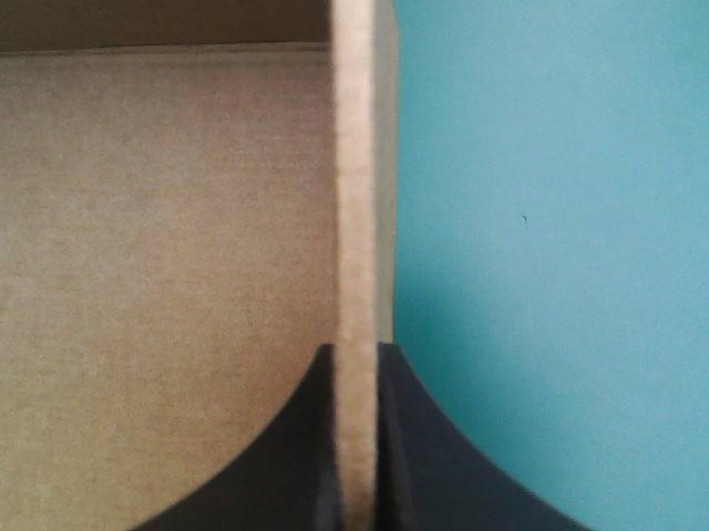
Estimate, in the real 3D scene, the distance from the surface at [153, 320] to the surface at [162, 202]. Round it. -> Approximately 4 centimeters.
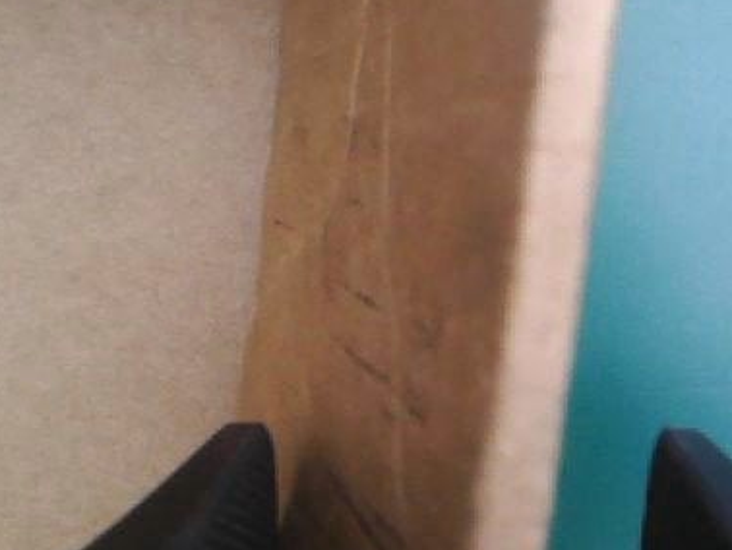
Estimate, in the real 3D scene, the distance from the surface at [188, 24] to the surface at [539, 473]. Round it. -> Approximately 11 centimeters.
